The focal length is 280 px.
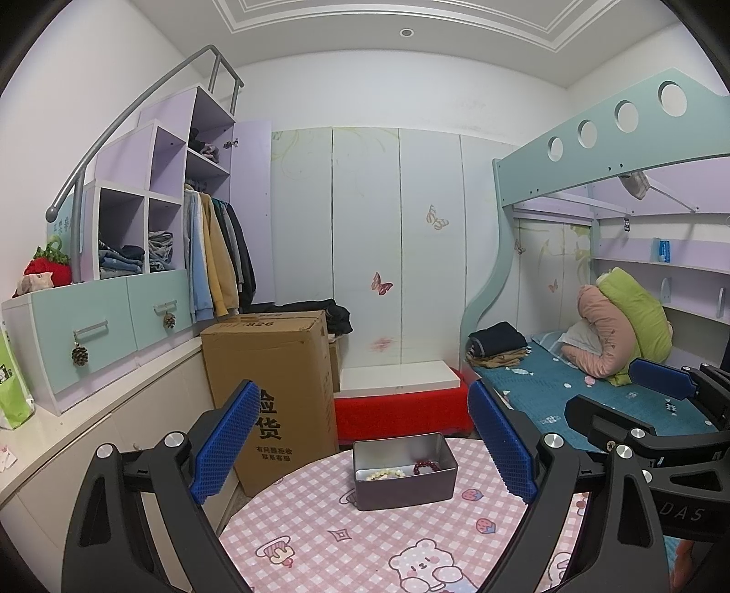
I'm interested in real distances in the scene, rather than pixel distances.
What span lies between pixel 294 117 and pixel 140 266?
4.326 feet

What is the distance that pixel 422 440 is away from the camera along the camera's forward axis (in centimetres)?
41.8

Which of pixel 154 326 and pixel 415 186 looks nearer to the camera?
pixel 154 326

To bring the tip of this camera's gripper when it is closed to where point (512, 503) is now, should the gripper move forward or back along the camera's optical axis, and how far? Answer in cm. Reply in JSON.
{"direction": "forward", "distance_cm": 17.0}

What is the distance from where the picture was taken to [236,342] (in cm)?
91.3

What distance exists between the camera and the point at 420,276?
65.29 inches

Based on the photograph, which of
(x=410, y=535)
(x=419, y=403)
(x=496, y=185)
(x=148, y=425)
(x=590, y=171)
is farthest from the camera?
(x=496, y=185)

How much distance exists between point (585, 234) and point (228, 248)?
238.7 centimetres

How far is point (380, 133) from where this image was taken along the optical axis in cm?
150.0

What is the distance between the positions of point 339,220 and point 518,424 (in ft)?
5.287

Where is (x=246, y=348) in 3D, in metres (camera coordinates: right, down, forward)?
(-0.419, 0.150, 0.918)

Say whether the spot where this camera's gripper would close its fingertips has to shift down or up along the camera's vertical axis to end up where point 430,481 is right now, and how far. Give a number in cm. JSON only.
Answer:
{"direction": "down", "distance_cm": 20.7}

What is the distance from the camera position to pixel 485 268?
65.41 inches

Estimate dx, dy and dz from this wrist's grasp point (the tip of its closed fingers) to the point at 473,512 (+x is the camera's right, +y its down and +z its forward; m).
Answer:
(0.153, 0.260, 0.170)

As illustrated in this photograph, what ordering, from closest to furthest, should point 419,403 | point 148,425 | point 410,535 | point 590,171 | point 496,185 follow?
point 410,535 → point 148,425 → point 590,171 → point 419,403 → point 496,185

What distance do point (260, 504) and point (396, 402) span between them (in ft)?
3.640

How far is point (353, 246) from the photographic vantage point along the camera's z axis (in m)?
1.613

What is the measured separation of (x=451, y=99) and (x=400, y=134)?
49.8 cm

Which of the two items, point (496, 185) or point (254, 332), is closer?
point (254, 332)

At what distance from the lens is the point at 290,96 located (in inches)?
55.99

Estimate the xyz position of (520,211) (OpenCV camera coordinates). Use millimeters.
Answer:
(1002, -615, 1575)

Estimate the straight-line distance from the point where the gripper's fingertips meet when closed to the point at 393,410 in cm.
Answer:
135.9

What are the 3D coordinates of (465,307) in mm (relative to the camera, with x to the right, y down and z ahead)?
(620, 12, 1699)

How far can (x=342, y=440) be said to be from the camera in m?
1.401

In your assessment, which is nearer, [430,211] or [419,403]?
[419,403]

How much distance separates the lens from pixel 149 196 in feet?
2.410

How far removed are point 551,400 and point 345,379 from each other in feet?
3.569
